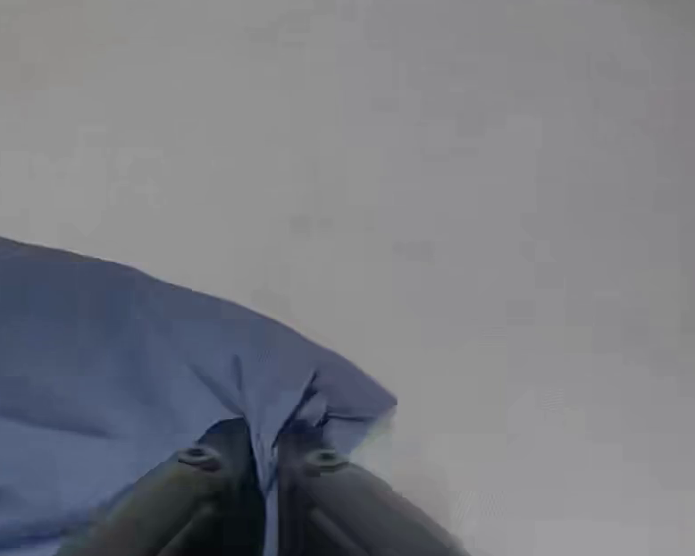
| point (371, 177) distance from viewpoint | 181 mm |
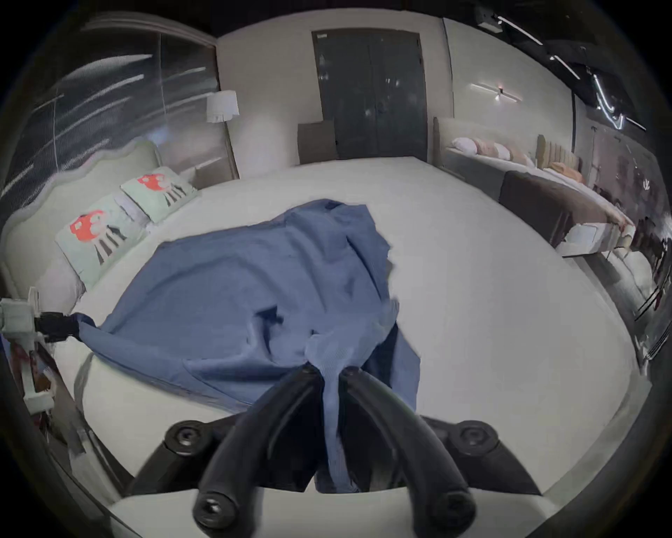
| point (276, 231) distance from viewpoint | 393 mm |
